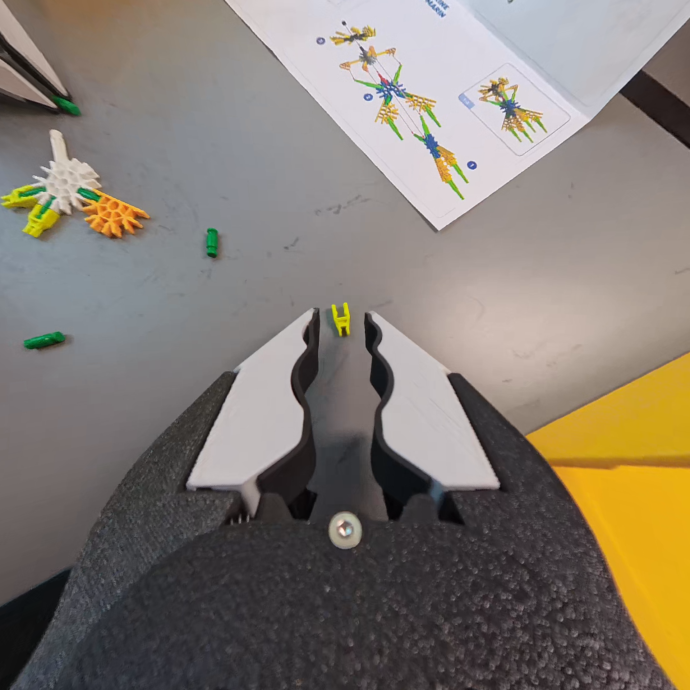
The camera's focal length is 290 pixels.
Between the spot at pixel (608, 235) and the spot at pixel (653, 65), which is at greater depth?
spot at pixel (653, 65)
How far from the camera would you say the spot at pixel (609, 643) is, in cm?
4.3
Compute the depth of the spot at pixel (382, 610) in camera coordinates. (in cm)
4.3
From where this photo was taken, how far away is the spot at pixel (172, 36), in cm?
21.8
